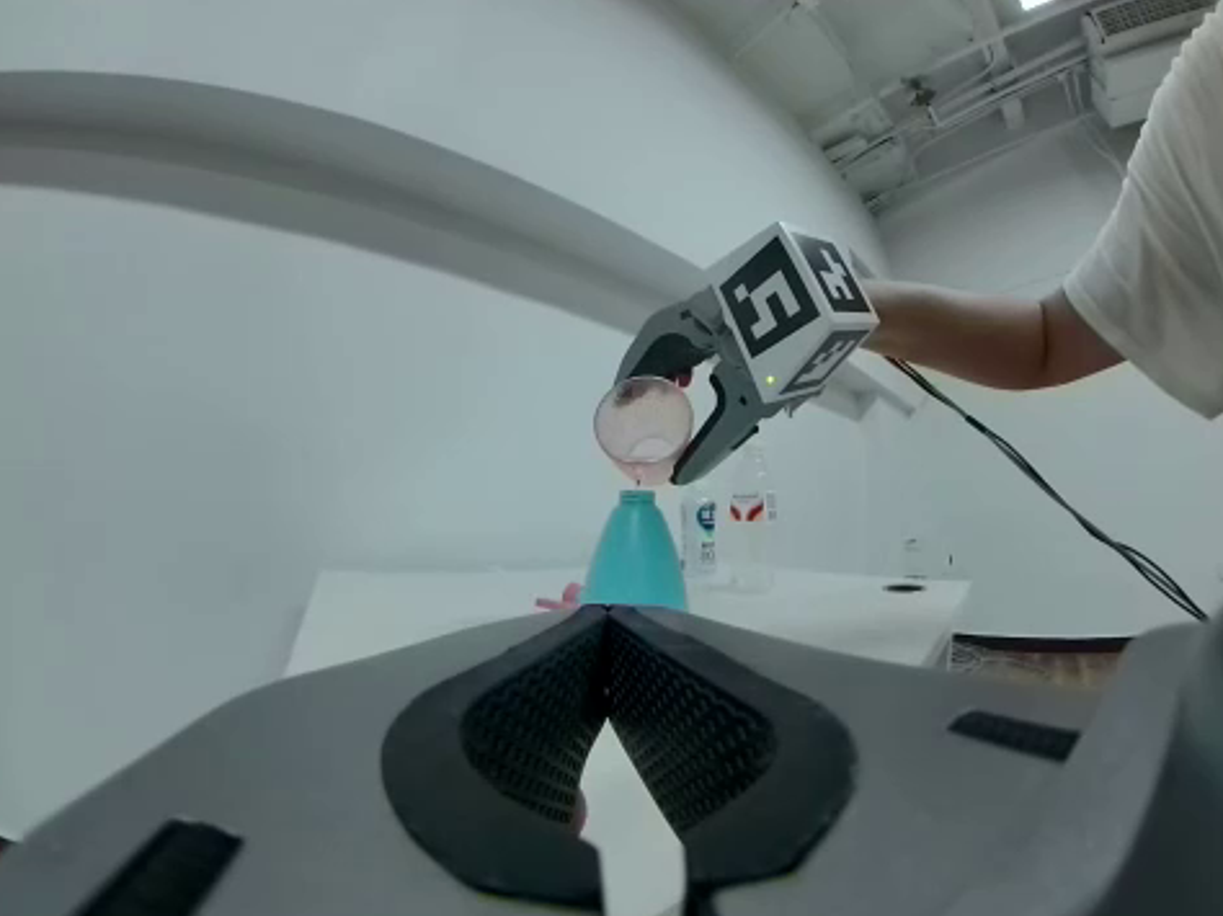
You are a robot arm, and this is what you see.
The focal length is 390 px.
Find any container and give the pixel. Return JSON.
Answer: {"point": [633, 556]}
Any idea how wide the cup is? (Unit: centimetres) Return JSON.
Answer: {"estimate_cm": 8.2}
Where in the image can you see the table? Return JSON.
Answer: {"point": [857, 615]}
